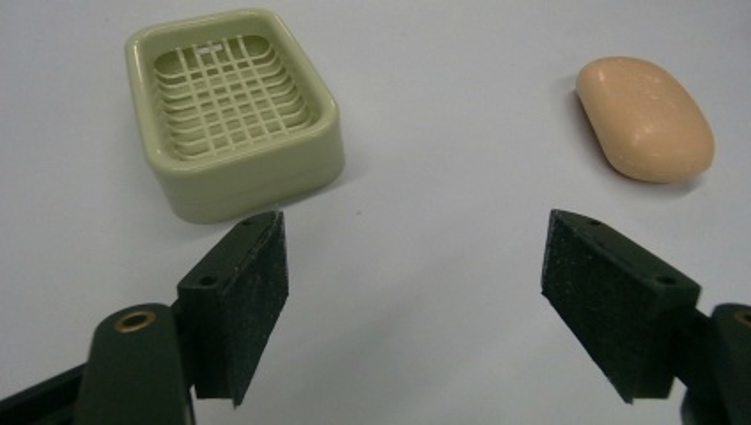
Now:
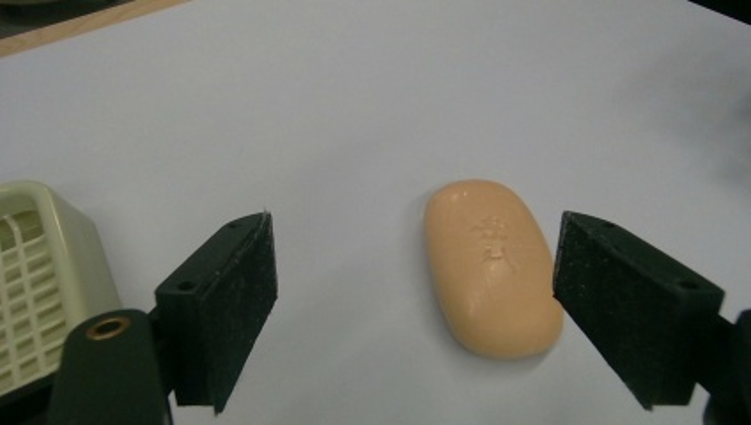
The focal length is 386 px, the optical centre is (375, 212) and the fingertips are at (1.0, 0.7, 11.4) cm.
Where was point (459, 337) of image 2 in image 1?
[617, 166]
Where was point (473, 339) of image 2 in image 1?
[631, 166]
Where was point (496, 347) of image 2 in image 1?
[653, 171]
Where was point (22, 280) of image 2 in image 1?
[259, 88]
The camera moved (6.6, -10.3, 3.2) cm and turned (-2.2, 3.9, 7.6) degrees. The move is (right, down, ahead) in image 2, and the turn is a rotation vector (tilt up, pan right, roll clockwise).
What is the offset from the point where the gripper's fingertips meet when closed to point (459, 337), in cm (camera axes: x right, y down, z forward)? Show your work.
In image 1: (617, 166)
Lens distortion: small
Without the rotation = (617, 166) rotated by (2.2, -3.9, -7.6) degrees = (575, 124)
Parallax in y = 124 - 337 = -213 px
Pixels from centre = 124 - 212 = -88 px
Depth = (focal length * move down - pixels from centre * move ahead) / parallax = (386 * (-10.3) - (-88) * 3.2) / (-213) = (-3975.8 - (-281.6)) / (-213) = -3694.2 / (-213) = 17.3 cm
Right of the camera = (x - centre x) * depth / focal length = (459 - 375) * 17.3 / 386 = 3.8 cm
Down from the camera = (y - centre y) * depth / focal length = (337 - 212) * 17.3 / 386 = 5.6 cm
From the fingertips = (right, down, depth) - fingertips = (3.8, 5.6, 17.3) - (1.0, 0.7, 11.4) = (2.8, 4.9, 5.9) cm
Between the fingers? no
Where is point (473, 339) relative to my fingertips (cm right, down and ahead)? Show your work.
In image 1: (631, 166)
Lens distortion: small
Without the rotation = (631, 166) rotated by (2.2, -3.9, -7.6) degrees = (588, 122)
Parallax in y = 122 - 339 = -217 px
Pixels from centre = 122 - 212 = -90 px
Depth = (focal length * move down - pixels from centre * move ahead) / parallax = (386 * (-10.3) - (-90) * 3.2) / (-217) = (-3975.8 - (-288)) / (-217) = -3687.8 / (-217) = 17.0 cm
Right of the camera = (x - centre x) * depth / focal length = (473 - 375) * 17.0 / 386 = 4.3 cm
Down from the camera = (y - centre y) * depth / focal length = (339 - 212) * 17.0 / 386 = 5.6 cm
From the fingertips = (right, down, depth) - fingertips = (4.3, 5.6, 17.0) - (1.0, 0.7, 11.4) = (3.3, 4.9, 5.6) cm
Between the fingers? no
